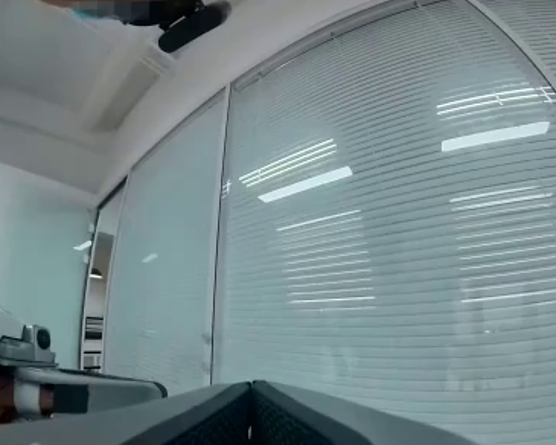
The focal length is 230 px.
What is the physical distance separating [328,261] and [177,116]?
173.1 centimetres

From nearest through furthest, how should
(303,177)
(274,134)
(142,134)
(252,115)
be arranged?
(303,177), (274,134), (252,115), (142,134)

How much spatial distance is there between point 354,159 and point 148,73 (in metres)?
3.17

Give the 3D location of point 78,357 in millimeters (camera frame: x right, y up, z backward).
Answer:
(-2431, -1514, -1871)

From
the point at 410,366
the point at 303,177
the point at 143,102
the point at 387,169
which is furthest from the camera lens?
the point at 143,102

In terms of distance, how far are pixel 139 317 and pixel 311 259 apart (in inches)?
47.29

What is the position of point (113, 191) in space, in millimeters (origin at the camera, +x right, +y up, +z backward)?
(-1902, 446, -2368)

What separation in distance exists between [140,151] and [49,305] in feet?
6.98

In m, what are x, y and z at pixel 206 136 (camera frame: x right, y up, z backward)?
(-0.436, 0.552, -1.412)

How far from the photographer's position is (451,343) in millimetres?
465

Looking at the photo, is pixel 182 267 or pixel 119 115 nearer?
pixel 182 267

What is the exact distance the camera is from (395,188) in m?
0.70

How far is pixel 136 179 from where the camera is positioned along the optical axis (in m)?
1.91

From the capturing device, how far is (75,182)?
256.8 cm

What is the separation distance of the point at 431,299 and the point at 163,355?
123.7 centimetres

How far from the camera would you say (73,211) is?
8.005ft

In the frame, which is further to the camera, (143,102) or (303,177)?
(143,102)

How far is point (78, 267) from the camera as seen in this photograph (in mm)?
2274

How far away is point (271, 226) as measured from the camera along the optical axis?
91.6 cm

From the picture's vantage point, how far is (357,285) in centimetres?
66.3

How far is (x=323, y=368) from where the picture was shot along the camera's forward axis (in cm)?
61.7

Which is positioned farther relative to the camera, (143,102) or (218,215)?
(143,102)

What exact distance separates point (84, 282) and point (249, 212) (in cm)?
272.7
